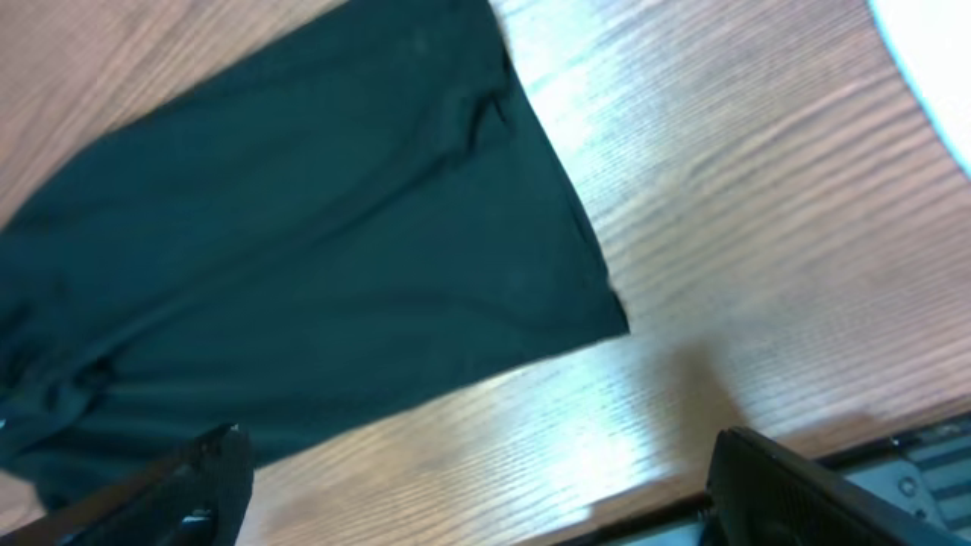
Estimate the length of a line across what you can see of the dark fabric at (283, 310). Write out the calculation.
True size ≈ 27.9 cm
Opposite edges: (202, 86), (329, 435)
Size in the image = √((329 − 202)² + (435 − 86)²) = 371 px
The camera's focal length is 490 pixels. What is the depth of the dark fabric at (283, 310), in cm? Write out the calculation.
Distance from the camera = focal length × true size ÷ size in the image = 490 × 27.9 ÷ 371 = 36.8 cm
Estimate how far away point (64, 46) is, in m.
0.377
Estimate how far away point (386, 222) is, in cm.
34.4
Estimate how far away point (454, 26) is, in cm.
31.1
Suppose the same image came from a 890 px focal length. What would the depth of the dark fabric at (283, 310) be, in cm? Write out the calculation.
Distance from the camera = focal length × true size ÷ size in the image = 890 × 27.9 ÷ 371 = 66.9 cm
